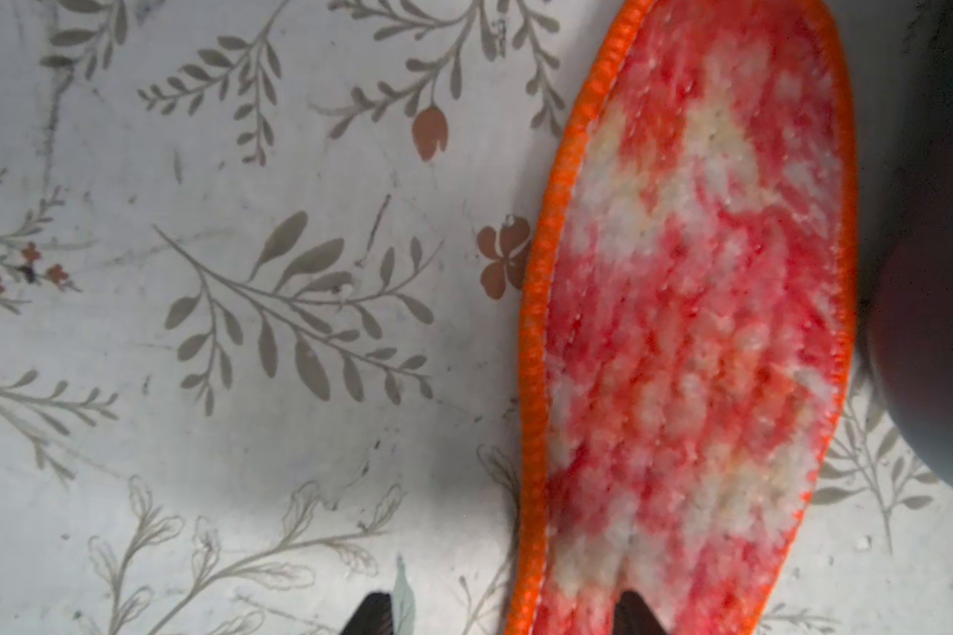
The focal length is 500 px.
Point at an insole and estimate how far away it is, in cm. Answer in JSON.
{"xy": [686, 314], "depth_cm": 11.1}
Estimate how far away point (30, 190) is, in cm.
10.6
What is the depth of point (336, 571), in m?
0.118
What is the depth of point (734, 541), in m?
0.113
